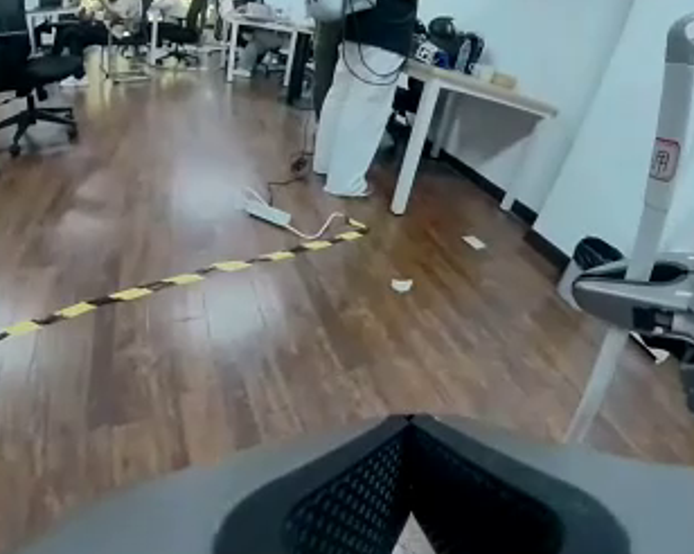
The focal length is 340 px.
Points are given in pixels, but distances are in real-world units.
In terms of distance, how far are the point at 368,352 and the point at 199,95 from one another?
309.5 centimetres

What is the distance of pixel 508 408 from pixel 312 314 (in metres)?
0.681

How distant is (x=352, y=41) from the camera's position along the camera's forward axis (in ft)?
4.405

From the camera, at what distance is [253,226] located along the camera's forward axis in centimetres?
142.7

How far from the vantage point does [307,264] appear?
130.2 cm

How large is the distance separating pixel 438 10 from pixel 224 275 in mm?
2877

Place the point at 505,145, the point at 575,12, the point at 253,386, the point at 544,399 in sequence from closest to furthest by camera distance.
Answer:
the point at 253,386 → the point at 544,399 → the point at 575,12 → the point at 505,145

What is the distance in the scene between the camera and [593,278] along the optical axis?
23.8 centimetres

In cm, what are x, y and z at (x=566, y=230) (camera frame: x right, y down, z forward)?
(116.2, -23.8, 156.3)

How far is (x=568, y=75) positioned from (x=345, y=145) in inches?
55.79

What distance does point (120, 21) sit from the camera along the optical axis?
8.375 ft

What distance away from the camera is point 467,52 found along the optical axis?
191.1cm

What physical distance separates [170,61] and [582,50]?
507.9 cm

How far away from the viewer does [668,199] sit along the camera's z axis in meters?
0.167

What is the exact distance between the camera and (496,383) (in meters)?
0.992

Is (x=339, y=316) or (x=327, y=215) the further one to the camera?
(x=327, y=215)

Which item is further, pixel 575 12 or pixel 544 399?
pixel 575 12

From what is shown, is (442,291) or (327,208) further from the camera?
(327,208)

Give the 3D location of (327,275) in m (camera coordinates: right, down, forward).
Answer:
(-0.072, -0.004, 1.273)

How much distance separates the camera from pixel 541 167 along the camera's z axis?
1.867m

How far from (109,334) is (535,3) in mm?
2793

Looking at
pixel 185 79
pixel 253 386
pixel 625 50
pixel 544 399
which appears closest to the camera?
pixel 253 386

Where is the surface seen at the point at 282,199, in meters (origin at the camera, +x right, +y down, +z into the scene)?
(-0.319, -0.378, 1.647)
